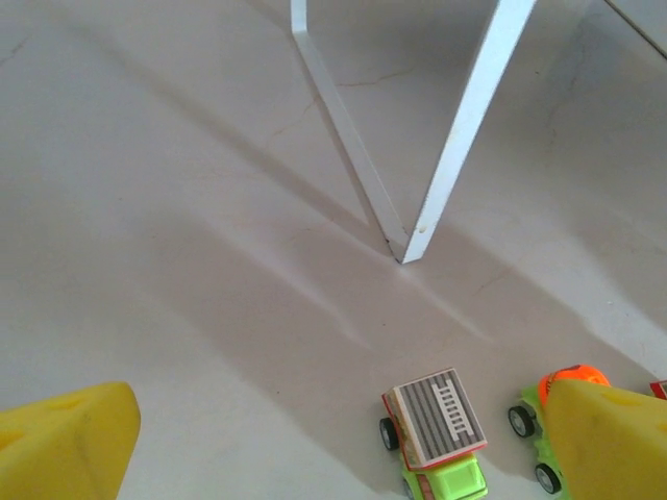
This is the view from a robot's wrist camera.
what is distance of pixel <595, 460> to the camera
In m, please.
0.077 metres
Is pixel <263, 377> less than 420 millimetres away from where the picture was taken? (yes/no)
Yes
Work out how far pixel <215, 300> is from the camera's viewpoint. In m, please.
0.202 metres
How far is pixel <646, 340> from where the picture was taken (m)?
0.207 metres
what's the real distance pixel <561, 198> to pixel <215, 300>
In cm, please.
21.0 centimetres
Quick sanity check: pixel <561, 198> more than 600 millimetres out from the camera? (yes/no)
No
